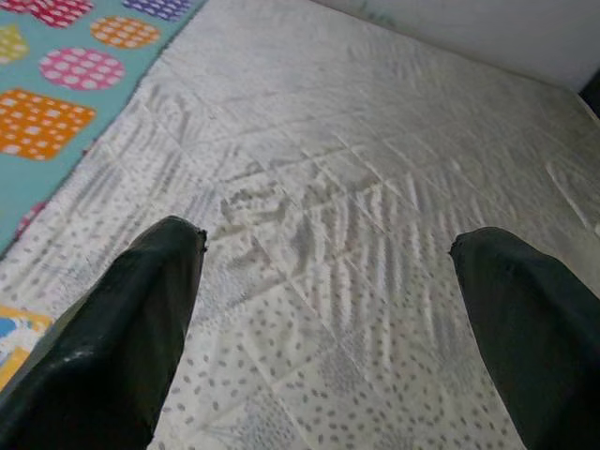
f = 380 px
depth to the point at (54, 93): 0.603 m.
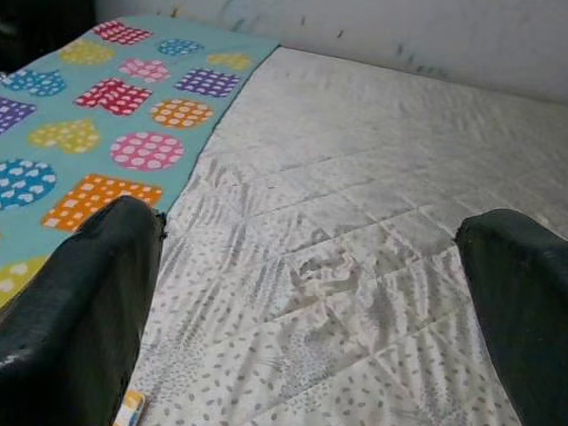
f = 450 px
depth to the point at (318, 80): 1.189 m.
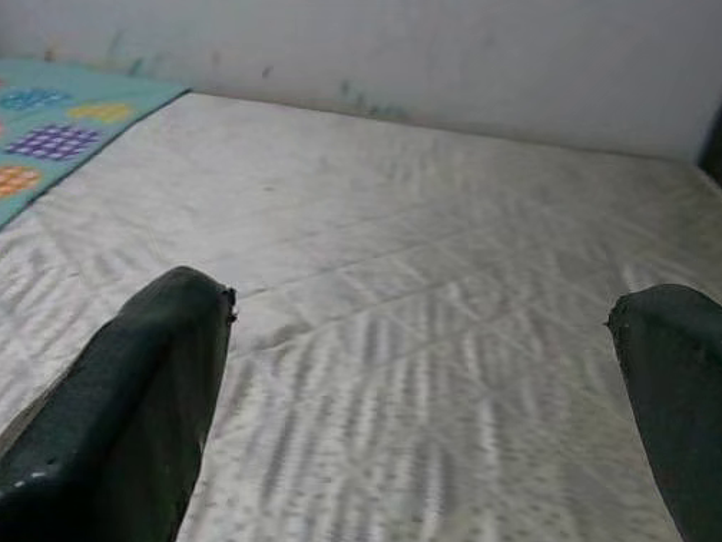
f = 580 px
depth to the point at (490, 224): 0.980 m.
